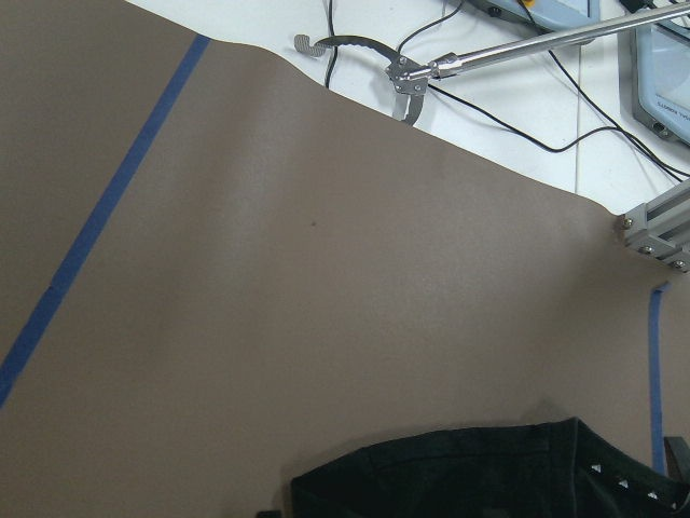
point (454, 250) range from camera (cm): 36
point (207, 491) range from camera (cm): 25
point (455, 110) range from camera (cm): 58
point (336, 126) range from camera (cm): 37
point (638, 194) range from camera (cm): 62
